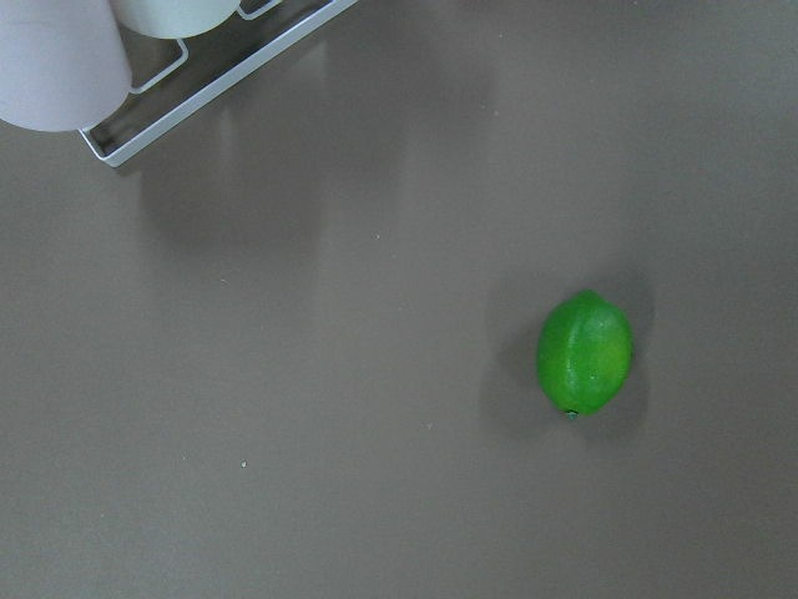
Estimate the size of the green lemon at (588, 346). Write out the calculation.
Physical size ≈ 6.4 cm
Edge pixels: (544, 391), (623, 312)
Size in pixels = √((623 − 544)² + (391 − 312)²) = 112 px
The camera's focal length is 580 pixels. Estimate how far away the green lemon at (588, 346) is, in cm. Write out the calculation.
Depth = focal length × physical size / size in pixels = 580 × 6.4 / 112 = 33.1 cm
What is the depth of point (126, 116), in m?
0.38
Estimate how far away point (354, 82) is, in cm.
38.0
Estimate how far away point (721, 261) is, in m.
0.36
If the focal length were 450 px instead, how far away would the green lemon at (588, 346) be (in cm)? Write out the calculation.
Depth = focal length × physical size / size in pixels = 450 × 6.4 / 112 = 25.7 cm
